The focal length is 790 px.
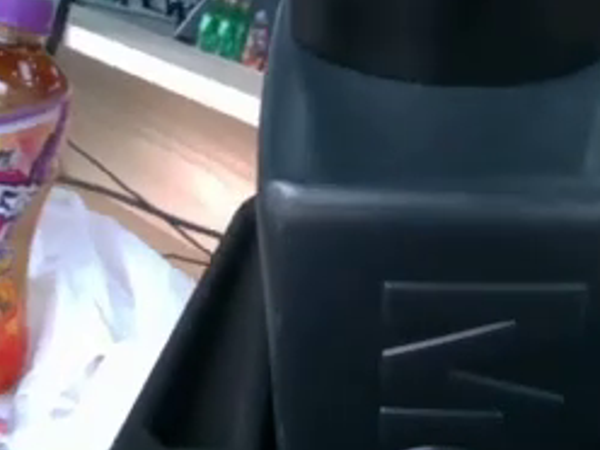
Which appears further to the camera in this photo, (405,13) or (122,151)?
(122,151)

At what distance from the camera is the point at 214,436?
8.4cm

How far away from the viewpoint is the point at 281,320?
6.4cm

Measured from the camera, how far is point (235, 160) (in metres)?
0.736

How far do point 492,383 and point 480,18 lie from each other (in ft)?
0.097

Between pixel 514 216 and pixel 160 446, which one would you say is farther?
pixel 160 446

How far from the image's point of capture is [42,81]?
1.378 feet

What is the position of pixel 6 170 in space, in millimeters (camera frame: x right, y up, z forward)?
(-145, 27, 417)

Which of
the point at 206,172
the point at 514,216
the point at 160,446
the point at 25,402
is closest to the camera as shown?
the point at 514,216

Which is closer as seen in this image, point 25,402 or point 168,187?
point 25,402

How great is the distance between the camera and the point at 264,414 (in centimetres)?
8.4

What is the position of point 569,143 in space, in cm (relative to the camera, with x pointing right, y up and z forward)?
(2.1, 0.6, 6.0)

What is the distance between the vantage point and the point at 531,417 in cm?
6.8

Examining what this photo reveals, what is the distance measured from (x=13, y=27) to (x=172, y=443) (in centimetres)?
37.6

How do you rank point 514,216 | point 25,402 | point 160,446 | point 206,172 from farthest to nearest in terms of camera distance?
point 206,172, point 25,402, point 160,446, point 514,216

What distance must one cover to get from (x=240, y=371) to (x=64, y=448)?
1.112ft

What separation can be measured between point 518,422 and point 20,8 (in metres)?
0.401

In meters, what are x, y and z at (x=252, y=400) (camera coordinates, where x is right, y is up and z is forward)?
(-0.005, -0.019, 0.085)

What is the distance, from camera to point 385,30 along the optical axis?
6.4 cm

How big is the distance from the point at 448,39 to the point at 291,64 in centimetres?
1.4

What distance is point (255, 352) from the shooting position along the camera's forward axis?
0.092 m

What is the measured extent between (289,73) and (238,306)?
0.125ft

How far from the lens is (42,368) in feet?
1.518
